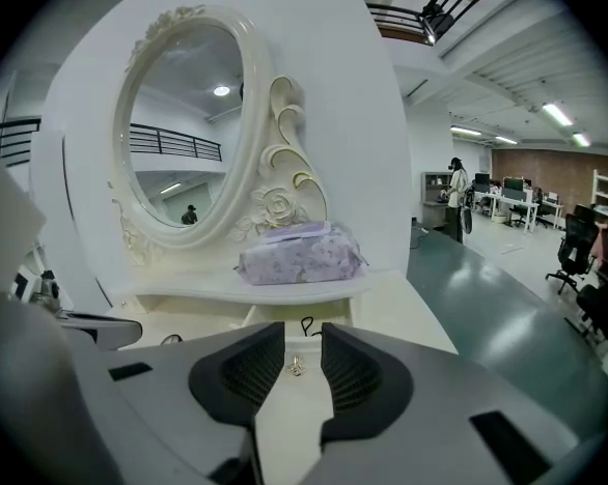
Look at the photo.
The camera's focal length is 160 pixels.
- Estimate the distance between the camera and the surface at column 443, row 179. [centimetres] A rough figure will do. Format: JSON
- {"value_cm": 253}
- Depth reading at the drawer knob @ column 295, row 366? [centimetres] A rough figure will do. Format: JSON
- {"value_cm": 15}
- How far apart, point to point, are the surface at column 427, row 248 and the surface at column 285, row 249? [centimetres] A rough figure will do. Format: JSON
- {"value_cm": 263}
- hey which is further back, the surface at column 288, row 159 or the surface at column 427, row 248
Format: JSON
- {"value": "surface at column 427, row 248"}
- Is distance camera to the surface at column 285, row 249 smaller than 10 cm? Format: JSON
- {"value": false}
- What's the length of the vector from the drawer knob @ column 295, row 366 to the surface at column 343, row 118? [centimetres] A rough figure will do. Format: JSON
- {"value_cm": 40}
